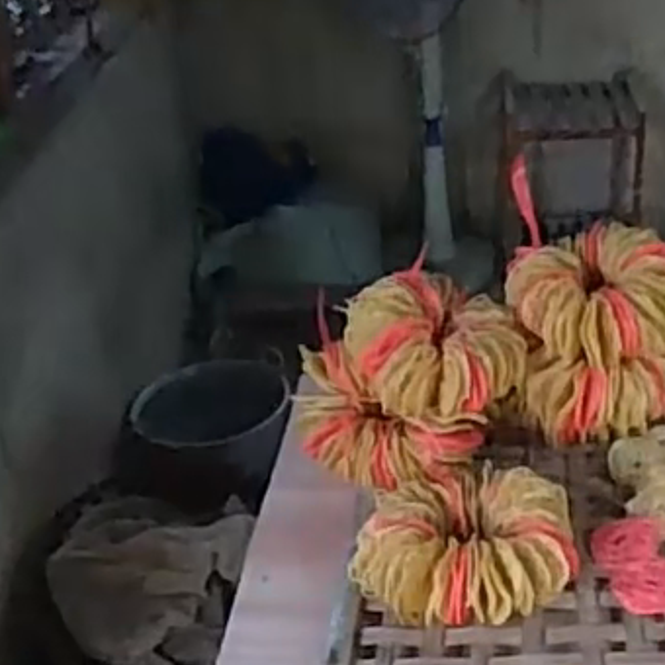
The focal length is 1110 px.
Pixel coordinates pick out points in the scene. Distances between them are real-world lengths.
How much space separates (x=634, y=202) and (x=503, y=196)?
0.312 m

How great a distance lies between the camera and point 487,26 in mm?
2555

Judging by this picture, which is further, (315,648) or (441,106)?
(441,106)

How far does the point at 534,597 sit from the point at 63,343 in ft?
3.933

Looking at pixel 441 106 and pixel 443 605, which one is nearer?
pixel 443 605

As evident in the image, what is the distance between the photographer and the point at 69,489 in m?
1.877

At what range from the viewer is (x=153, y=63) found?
2185mm

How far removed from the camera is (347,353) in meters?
1.061

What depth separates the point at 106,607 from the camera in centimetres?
157.6

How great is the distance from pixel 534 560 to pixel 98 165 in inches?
52.73

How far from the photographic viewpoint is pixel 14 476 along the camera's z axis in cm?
172.2

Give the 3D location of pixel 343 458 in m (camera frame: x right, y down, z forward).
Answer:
(0.012, 0.122, 1.064)

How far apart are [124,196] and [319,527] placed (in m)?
1.194

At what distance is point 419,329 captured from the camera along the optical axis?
1024 mm

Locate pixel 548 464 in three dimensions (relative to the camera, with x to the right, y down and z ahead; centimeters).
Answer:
(22.5, 13.8, 113.5)

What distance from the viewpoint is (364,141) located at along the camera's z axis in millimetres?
2731

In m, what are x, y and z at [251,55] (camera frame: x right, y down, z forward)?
(-0.181, -0.638, 2.658)

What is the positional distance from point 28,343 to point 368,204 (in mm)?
1182

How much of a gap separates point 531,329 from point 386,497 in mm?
211

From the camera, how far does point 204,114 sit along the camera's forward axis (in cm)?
271.0
